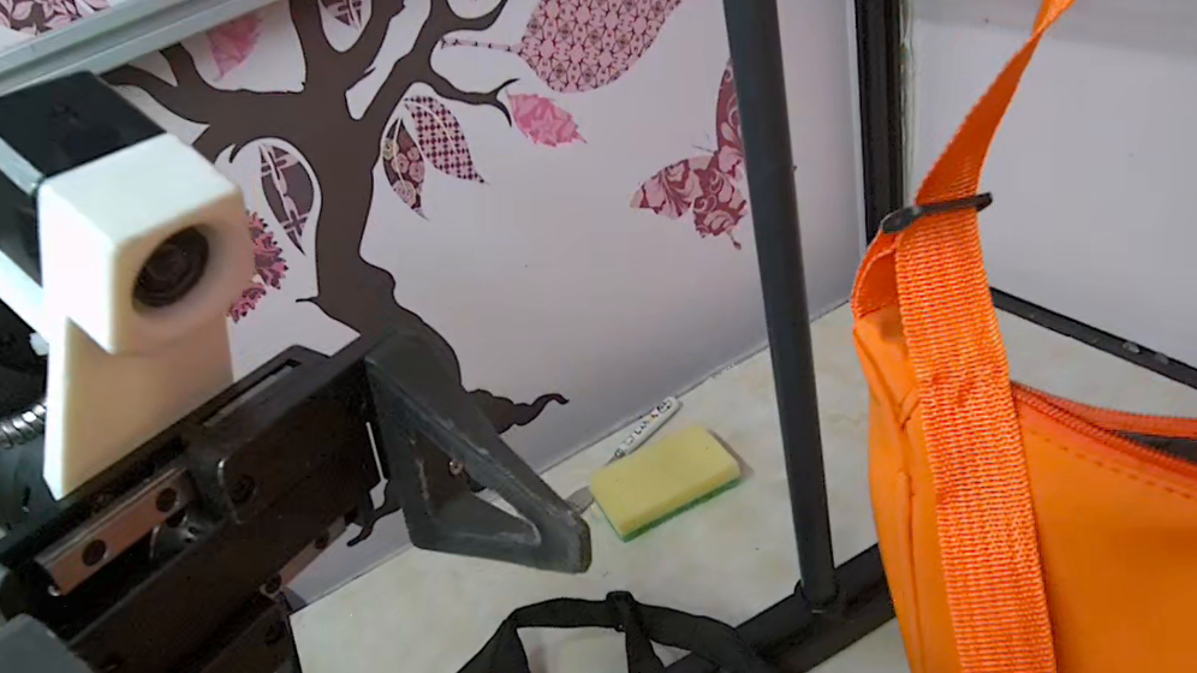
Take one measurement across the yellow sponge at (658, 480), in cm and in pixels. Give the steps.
Actual span ~ 11.8 cm
Opposite edges: (604, 510), (724, 446)
Span in pixels = sqrt((724 - 604)**2 + (510 - 446)**2) = 136 px
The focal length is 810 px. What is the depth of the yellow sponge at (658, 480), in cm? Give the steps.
Distance from the camera = focal length * actual span / span in pixels = 810 * 11.8 / 136 = 70.3 cm
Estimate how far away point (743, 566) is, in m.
0.622
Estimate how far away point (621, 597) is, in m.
0.592
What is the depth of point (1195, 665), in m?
0.209
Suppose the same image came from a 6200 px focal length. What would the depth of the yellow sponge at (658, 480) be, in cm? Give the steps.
Distance from the camera = focal length * actual span / span in pixels = 6200 * 11.8 / 136 = 537.9 cm
